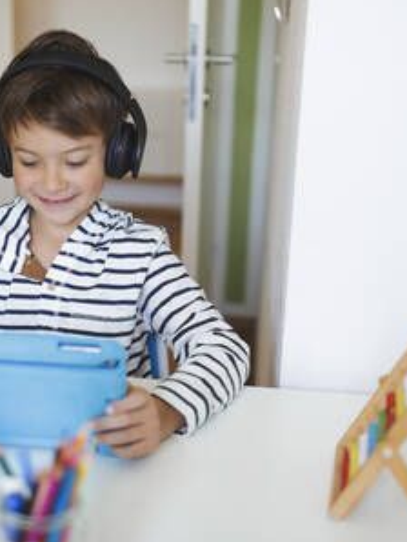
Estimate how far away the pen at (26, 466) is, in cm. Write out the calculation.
Edges: (22, 449), (31, 489)
True size across the view ~ 3.0 cm
Size in pixels = sqrt((31 - 22)**2 + (489 - 449)**2) = 41 px
Focal length ~ 810 px
Depth = focal length * true size / size in pixels = 810 * 3.0 / 41 = 59.3 cm
